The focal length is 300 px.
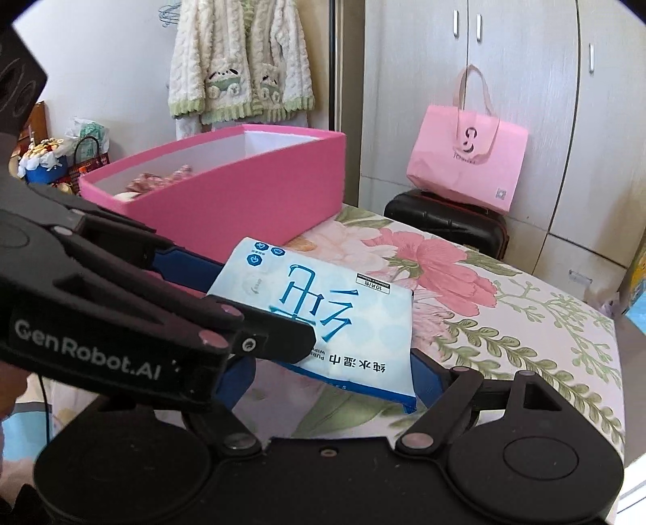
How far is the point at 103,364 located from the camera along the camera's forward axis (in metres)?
0.05

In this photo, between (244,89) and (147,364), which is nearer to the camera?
(147,364)

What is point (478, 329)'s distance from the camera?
23.4cm

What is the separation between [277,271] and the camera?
15.1 cm

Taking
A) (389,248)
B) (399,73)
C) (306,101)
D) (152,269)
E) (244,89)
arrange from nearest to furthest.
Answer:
(152,269) → (389,248) → (399,73) → (244,89) → (306,101)

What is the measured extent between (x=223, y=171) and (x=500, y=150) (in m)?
0.75

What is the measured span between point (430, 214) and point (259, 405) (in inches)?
28.87

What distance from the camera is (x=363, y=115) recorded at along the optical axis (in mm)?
937

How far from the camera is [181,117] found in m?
0.82

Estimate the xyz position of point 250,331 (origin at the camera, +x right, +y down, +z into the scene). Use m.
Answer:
(-0.026, 0.015, 0.099)

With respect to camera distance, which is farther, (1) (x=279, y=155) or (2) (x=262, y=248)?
(1) (x=279, y=155)

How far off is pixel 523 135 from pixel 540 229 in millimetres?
325

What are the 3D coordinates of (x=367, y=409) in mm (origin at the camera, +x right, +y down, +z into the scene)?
(25, 77, 178)

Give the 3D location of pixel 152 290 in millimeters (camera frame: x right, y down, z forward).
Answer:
(-45, 1, 69)

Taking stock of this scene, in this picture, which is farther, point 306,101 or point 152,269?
point 306,101

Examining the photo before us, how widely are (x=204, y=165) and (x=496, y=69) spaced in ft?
2.76

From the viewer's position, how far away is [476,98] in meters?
0.69

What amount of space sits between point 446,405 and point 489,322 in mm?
203

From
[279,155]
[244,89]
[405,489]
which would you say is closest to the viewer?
[405,489]

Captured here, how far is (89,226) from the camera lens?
0.328ft

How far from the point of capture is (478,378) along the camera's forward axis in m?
0.09

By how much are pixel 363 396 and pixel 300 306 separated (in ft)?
0.28

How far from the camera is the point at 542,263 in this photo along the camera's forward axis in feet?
2.71
